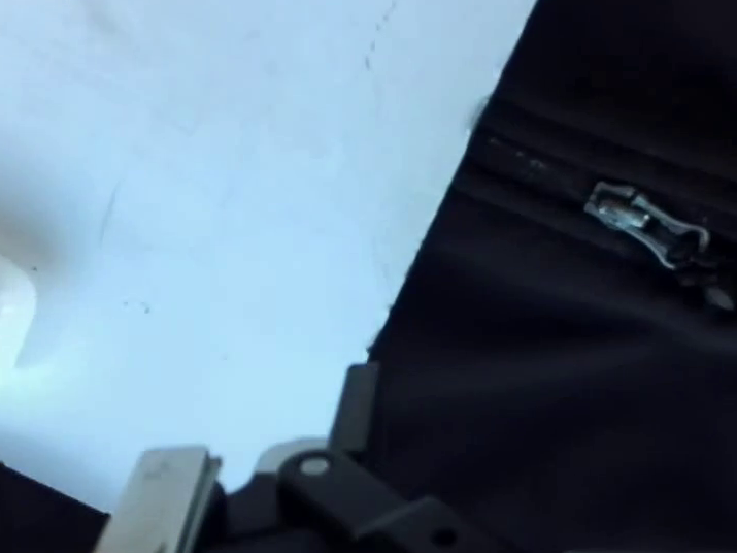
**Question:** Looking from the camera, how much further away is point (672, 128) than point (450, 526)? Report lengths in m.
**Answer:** Approx. 0.070 m

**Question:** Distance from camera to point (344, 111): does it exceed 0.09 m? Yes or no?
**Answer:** Yes

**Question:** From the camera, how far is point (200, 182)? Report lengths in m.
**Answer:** Approx. 0.185 m

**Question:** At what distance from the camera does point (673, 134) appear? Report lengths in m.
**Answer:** Approx. 0.161 m

